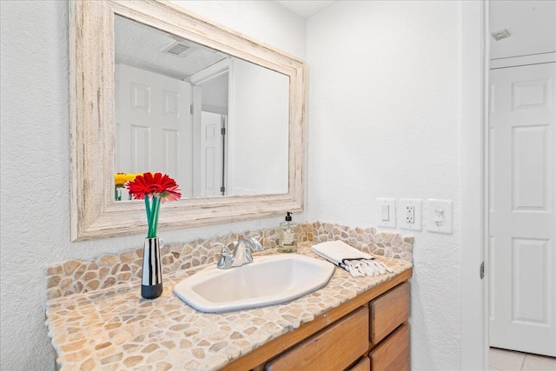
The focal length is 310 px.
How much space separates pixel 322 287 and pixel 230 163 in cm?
67

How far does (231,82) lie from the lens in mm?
1382

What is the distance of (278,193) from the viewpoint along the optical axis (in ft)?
5.21

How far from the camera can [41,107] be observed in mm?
874

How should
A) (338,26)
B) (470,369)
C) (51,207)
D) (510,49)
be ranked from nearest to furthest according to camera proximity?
(51,207) < (470,369) < (338,26) < (510,49)

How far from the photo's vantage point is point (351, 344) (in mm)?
1001

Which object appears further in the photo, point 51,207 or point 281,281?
point 281,281

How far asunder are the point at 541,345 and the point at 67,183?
2.91 meters

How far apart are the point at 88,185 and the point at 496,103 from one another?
255 centimetres

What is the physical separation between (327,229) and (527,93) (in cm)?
177

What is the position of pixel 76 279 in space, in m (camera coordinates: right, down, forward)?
(-0.60, 0.28, 0.93)

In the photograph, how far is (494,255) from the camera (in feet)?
7.34

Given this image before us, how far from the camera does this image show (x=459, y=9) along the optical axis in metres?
1.24

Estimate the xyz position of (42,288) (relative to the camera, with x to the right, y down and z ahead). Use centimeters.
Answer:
(-66, 29, 87)

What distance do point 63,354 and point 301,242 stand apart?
118cm

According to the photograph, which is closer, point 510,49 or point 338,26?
point 338,26

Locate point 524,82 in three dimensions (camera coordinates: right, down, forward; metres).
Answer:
(1.70, -0.71, 2.15)

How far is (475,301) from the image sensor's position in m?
1.19

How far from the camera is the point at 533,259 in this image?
2.13 metres

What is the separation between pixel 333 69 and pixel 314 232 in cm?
86

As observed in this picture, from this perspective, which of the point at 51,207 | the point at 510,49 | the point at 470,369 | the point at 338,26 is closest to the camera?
the point at 51,207

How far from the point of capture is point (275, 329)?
2.48ft

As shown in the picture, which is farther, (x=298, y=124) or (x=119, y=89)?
(x=298, y=124)
